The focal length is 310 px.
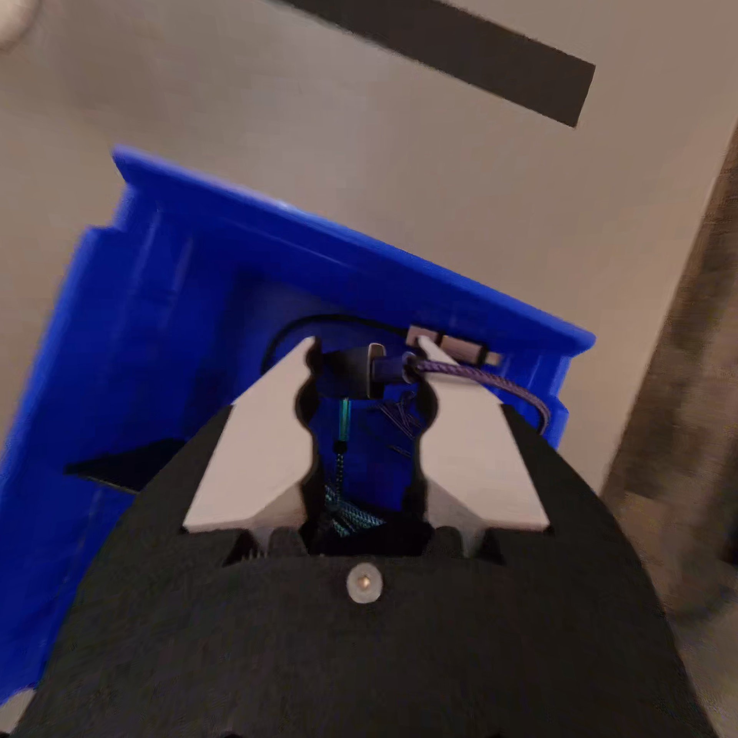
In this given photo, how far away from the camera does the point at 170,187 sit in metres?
0.13

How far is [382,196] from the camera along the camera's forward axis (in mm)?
229

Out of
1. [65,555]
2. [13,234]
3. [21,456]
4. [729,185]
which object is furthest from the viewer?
[729,185]

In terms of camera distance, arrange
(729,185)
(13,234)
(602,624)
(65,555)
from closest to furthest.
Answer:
1. (602,624)
2. (65,555)
3. (13,234)
4. (729,185)

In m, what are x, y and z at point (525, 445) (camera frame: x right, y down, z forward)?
(0.040, 0.019, 0.079)

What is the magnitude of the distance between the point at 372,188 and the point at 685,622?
1.62 meters

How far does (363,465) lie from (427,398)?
0.15m

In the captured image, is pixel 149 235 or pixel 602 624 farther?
pixel 149 235

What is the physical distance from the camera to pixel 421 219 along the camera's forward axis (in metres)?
0.23

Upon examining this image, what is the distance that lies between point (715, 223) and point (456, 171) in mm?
1265

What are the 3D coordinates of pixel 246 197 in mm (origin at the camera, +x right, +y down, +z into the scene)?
(-50, -70, 126)

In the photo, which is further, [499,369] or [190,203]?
[499,369]

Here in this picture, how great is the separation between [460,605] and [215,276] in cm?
21.9

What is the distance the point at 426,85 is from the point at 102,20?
0.23 m

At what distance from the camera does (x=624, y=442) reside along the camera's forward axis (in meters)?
0.97

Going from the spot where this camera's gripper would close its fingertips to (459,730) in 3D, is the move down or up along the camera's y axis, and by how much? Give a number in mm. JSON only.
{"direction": "down", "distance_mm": 57}

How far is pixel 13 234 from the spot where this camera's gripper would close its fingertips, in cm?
27.1

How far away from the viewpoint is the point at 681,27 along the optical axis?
233 mm

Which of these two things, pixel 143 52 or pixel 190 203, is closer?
pixel 190 203

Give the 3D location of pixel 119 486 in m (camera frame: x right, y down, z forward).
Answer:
(-0.118, 0.055, 0.147)

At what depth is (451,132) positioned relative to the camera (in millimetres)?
229

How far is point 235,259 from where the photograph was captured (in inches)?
8.17

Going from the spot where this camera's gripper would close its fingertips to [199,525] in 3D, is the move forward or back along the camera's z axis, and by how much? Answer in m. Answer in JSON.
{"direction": "back", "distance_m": 0.091}

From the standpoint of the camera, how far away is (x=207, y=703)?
39 mm

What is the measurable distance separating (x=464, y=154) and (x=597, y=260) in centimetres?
12.9

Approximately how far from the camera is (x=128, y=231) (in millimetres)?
136

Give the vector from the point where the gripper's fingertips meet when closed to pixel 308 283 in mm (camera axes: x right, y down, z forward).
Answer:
(-40, -43, 53)
